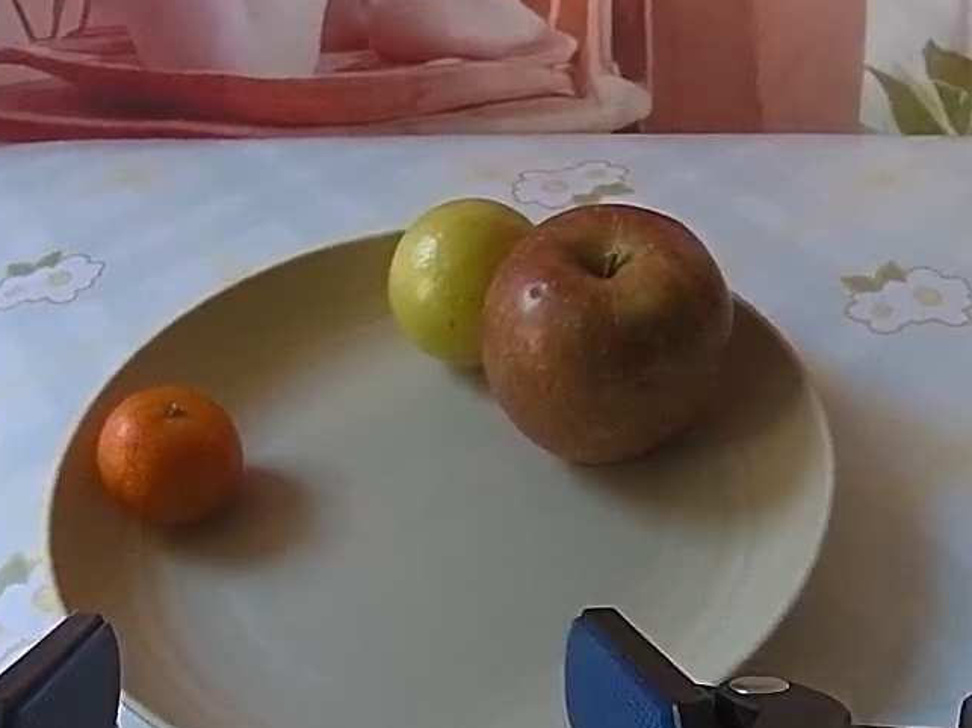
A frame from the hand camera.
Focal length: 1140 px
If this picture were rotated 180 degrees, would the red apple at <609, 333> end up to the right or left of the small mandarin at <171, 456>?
Left
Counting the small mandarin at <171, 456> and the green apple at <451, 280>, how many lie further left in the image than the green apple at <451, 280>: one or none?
One
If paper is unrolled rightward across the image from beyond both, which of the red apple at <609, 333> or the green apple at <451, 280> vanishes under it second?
The red apple
